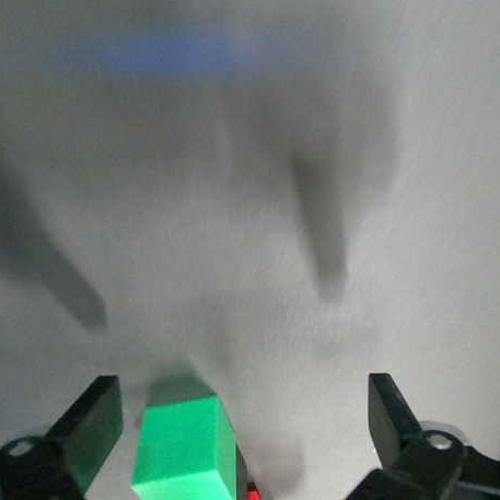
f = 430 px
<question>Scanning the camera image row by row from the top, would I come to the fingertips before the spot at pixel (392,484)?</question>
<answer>Yes.</answer>
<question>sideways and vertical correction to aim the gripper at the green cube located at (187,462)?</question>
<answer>Shift 2.4 cm to the left and 2.6 cm down.</answer>
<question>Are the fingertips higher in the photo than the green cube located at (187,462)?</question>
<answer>Yes.</answer>
